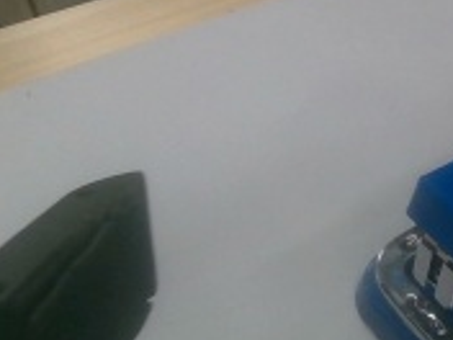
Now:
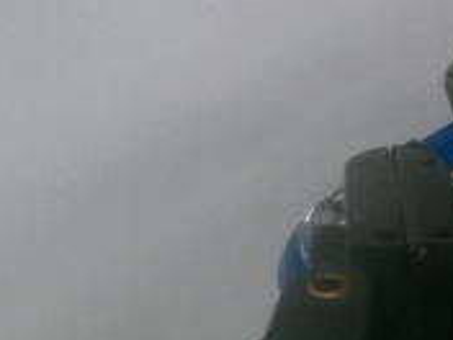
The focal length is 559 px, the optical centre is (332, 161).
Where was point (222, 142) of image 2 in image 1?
[314, 195]
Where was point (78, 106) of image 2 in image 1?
[203, 163]
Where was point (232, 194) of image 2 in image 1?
[322, 235]
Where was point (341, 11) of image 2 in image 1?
[407, 93]
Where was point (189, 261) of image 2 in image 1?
[290, 283]
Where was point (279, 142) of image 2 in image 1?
[358, 197]
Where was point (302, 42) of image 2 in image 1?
[376, 118]
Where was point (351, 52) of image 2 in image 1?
[416, 127]
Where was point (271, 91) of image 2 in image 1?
[352, 156]
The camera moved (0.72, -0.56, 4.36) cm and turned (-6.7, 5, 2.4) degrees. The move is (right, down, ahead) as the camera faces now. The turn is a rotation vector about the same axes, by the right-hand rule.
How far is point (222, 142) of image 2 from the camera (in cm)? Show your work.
In image 1: (314, 195)
Lens distortion: small
Without the rotation = (314, 195) rotated by (6.7, -5, -2.4) degrees = (265, 131)
Disparity in x = 265 - 222 = 43 px
Pixels from centre = 265 - 332 = -67 px
Depth = (focal length · move right - pixels from centre · move ahead) / disparity = (559 · 0.72 - (-67) · 4.36) / 43 = (402.48 - (-292.12)) / 43 = 694.6 / 43 = 16.2 cm
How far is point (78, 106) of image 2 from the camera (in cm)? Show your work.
In image 1: (203, 163)
Lens distortion: small
Without the rotation = (203, 163) rotated by (6.7, -5, -2.4) degrees = (148, 103)
Disparity in x = 148 - 78 = 70 px
Pixels from centre = 148 - 332 = -184 px
Depth = (focal length · move right - pixels from centre · move ahead) / disparity = (559 · 0.72 - (-184) · 4.36) / 70 = (402.48 - (-802.24)) / 70 = 1204.72 / 70 = 17.2 cm
